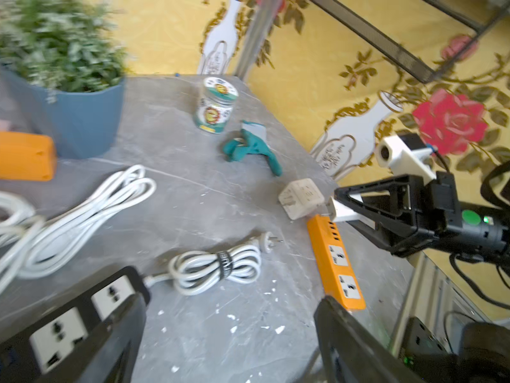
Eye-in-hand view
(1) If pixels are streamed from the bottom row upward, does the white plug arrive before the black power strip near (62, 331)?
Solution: no
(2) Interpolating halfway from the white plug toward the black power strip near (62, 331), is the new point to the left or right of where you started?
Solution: left
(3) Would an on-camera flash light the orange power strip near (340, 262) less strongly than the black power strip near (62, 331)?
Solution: yes
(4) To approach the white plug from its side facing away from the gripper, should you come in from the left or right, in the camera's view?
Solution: right
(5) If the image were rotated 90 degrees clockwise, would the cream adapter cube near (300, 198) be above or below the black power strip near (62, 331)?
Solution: below
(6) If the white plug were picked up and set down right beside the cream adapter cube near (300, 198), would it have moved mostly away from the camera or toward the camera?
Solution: away from the camera
